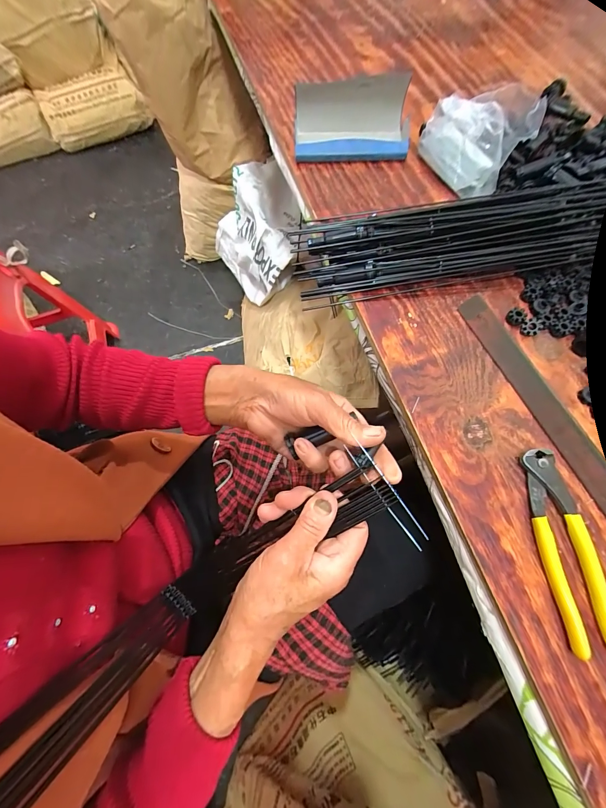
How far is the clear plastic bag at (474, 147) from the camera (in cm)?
40.0
